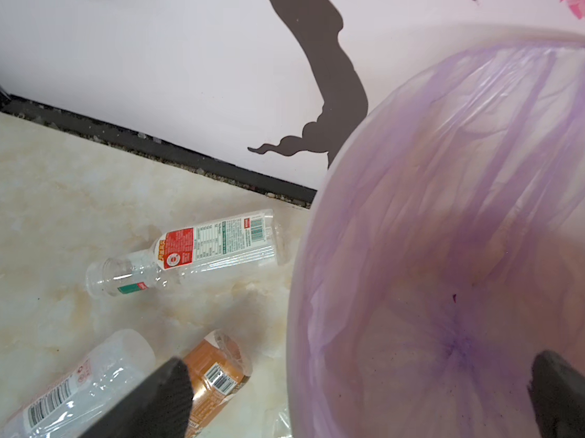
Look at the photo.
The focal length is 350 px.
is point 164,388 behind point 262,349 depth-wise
No.

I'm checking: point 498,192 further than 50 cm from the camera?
No.

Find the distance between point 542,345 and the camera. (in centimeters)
33.4 cm.

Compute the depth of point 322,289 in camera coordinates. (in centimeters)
14.8 cm.

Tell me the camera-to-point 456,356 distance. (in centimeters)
36.7 cm.

